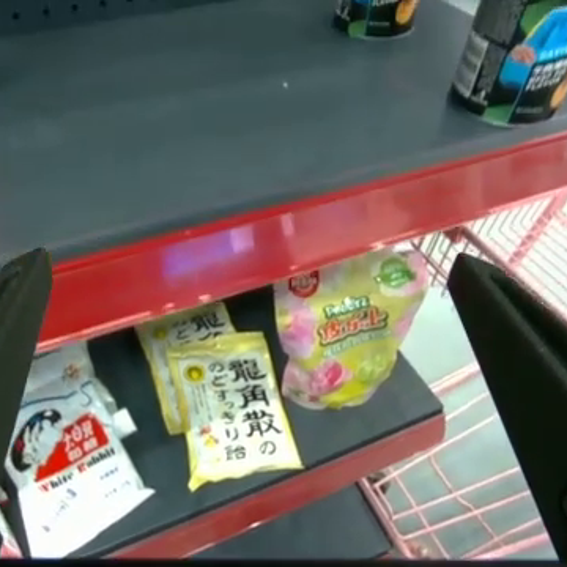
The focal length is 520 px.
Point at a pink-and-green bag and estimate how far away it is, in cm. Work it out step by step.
Position in the image: (352, 322)
Opposite edges: (277, 335), (411, 323)
Size in pixels = √((411 − 277)² + (335 − 323)²) = 135 px
Physical size ≈ 15.6 cm
Distance = focal length × physical size / size in pixels = 520 × 15.6 / 135 = 60.1 cm
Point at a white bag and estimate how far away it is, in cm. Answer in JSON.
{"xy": [66, 457], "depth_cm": 56.4}
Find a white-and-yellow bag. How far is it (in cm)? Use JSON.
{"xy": [240, 411], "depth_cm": 61.6}
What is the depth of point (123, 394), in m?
0.660
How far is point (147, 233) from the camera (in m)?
0.256
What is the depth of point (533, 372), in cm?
9.4
